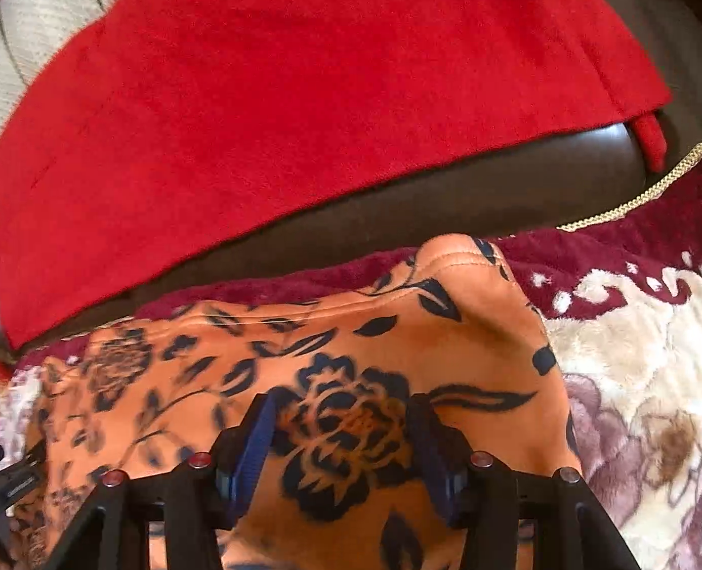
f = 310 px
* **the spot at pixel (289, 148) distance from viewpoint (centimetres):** 23.9
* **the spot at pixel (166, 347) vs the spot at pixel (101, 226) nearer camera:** spot at pixel (166, 347)
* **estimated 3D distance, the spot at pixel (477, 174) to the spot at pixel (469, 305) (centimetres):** 14.0
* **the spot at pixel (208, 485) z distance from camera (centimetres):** 6.0
